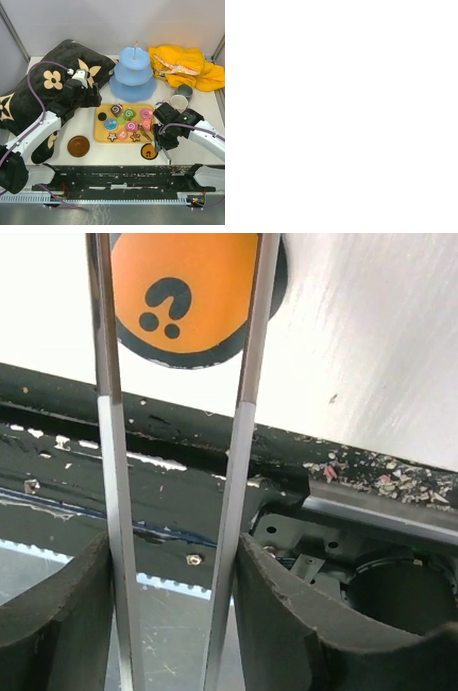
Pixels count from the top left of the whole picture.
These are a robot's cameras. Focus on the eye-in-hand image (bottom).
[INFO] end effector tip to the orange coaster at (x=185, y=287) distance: 125 millimetres.
